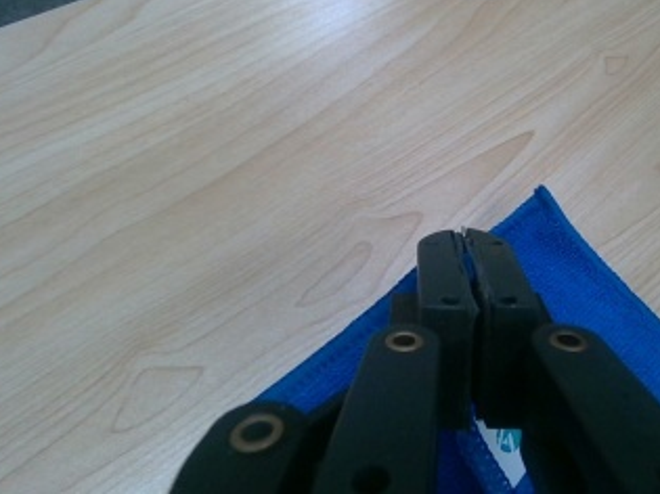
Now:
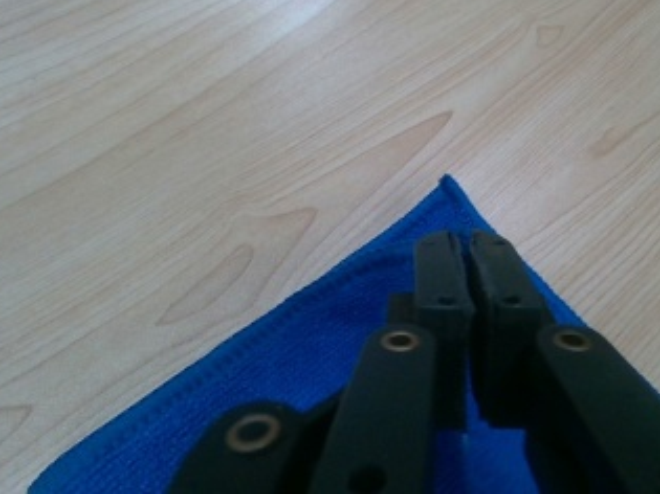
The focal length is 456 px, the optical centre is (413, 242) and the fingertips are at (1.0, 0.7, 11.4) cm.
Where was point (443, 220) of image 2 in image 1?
[535, 225]
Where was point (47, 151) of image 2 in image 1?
[200, 160]
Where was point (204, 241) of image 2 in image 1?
[330, 238]
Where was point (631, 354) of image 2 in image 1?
out of view
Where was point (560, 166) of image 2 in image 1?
[630, 181]
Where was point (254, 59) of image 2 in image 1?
[362, 84]
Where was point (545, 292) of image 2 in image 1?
[621, 290]
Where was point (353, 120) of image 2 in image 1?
[448, 137]
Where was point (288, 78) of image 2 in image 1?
[391, 100]
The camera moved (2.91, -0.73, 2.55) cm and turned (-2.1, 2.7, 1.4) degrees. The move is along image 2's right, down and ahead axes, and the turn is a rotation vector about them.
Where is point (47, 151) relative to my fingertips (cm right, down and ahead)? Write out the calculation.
In image 1: (200, 160)
Lens distortion: small
Corrected for the turn = (200, 160) rotated by (2.1, -2.7, -1.4) degrees = (169, 146)
Parallax in x = 169 - 47 = 122 px
Pixels from centre = 169 - 413 = -244 px
Depth = (focal length * move right - pixels from centre * move ahead) / parallax = (456 * 2.91 - (-244) * 2.55) / 122 = (1326.96 - (-622.2)) / 122 = 1949.16 / 122 = 16.0 cm
Right of the camera: about -13.0 cm
Down from the camera: about -3.2 cm
From the fingertips = (right, down, depth) - fingertips = (-13.0, -3.2, 16.0) - (1.0, 0.7, 11.4) = (-14.0, -3.9, 4.6) cm
Between the fingers? no
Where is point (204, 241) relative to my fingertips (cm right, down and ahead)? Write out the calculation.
In image 1: (330, 238)
Lens distortion: small
Corrected for the turn = (330, 238) rotated by (2.1, -2.7, -1.4) degrees = (307, 223)
Parallax in x = 307 - 204 = 103 px
Pixels from centre = 307 - 413 = -106 px
Depth = (focal length * move right - pixels from centre * move ahead) / parallax = (456 * 2.91 - (-106) * 2.55) / 103 = (1326.96 - (-270.3)) / 103 = 1597.26 / 103 = 15.5 cm
Right of the camera = (x - centre x) * depth / focal length = (204 - 413) * 15.5 / 456 = -7.1 cm
Down from the camera = (y - centre y) * depth / focal length = (241 - 242) * 15.5 / 456 = 0.0 cm
From the fingertips = (right, down, depth) - fingertips = (-7.1, 0.0, 15.5) - (1.0, 0.7, 11.4) = (-8.1, -0.7, 4.1) cm
Between the fingers? no
